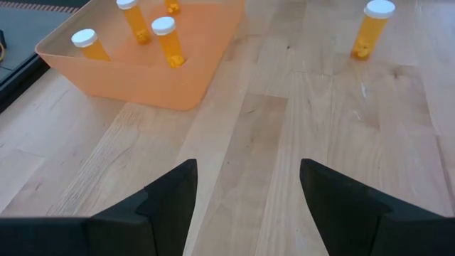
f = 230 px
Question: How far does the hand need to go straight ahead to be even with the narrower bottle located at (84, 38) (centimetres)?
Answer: 17.7 cm

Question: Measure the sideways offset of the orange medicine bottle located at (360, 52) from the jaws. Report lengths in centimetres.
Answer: right: 14.7 cm

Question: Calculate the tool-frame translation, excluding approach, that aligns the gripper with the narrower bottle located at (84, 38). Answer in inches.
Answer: left: 6.8 in and up: 2.5 in

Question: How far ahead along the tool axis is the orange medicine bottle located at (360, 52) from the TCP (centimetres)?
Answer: 19.5 cm

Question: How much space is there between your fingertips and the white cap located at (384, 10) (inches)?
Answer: 9.5 in

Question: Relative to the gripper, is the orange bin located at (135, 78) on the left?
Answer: yes

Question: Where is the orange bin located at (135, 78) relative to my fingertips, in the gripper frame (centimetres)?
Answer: left: 10.4 cm, up: 2.6 cm and forward: 13.5 cm

